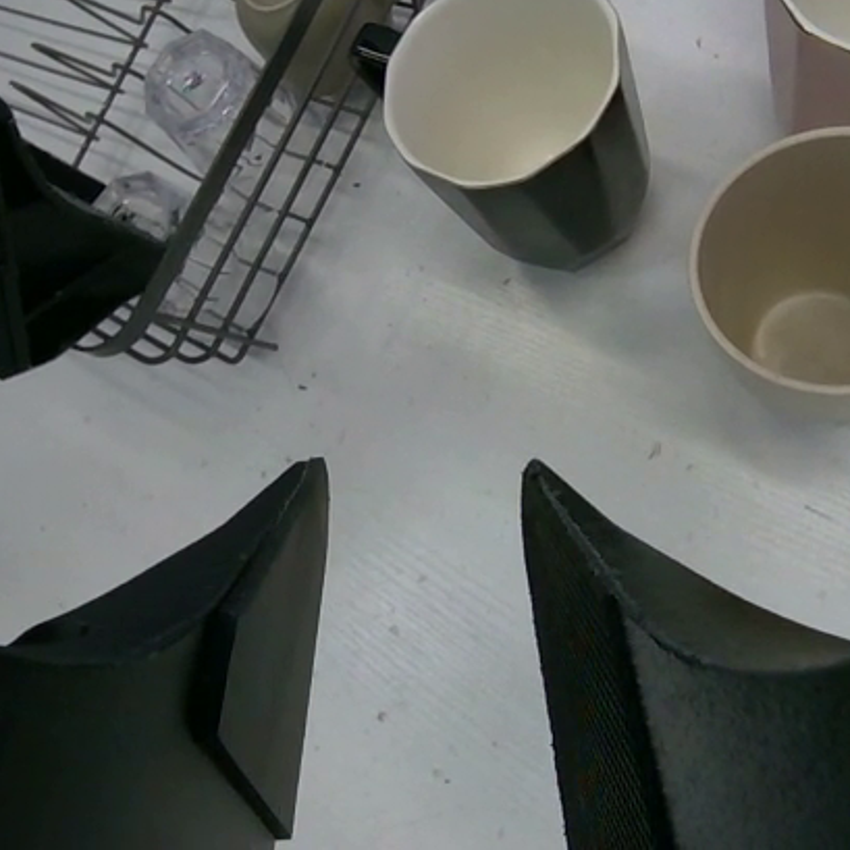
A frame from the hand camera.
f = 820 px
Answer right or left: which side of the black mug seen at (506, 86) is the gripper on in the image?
left
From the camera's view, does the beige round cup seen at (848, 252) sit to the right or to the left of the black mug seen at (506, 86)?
right
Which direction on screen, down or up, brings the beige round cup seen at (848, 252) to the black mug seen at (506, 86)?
up
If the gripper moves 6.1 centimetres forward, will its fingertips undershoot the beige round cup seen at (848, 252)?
yep
